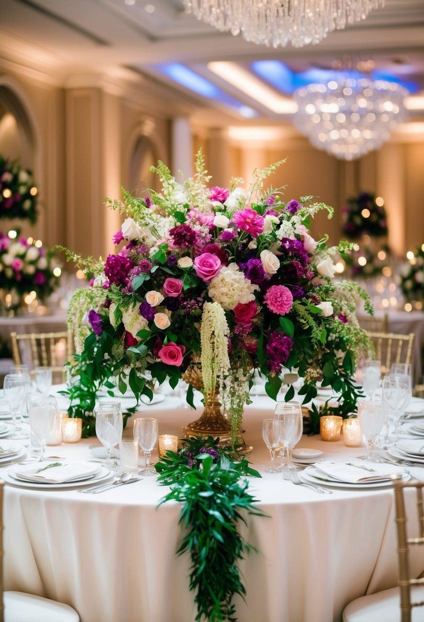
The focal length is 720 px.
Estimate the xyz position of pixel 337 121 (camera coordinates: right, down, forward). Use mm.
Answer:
(1447, -2174, 8320)

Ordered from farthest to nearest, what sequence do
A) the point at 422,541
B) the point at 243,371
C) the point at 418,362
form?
the point at 418,362 → the point at 243,371 → the point at 422,541

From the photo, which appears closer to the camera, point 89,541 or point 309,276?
point 89,541

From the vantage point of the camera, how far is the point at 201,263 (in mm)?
2238

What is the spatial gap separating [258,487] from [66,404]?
51.7 inches

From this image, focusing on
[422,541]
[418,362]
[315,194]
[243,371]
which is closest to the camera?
[422,541]

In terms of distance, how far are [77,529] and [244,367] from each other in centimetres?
71

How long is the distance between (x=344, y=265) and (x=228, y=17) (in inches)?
192

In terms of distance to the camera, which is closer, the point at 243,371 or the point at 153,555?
the point at 153,555

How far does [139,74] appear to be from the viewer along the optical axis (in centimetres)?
855

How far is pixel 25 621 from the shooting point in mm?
1854

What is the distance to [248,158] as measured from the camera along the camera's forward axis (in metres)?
14.0

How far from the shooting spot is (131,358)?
91.0 inches

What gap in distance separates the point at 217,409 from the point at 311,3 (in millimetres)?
2632

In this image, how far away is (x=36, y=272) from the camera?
19.5 ft

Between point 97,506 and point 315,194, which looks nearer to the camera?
point 97,506

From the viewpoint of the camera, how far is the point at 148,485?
2.03 m

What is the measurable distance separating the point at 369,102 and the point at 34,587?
24.0 ft

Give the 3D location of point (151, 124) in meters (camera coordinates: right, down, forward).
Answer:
(-0.85, -2.61, 10.14)

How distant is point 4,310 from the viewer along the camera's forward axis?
20.0 ft

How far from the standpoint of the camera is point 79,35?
22.5 ft

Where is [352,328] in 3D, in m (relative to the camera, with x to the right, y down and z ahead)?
(0.47, 0.06, 2.43)

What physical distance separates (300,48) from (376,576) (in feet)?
19.3
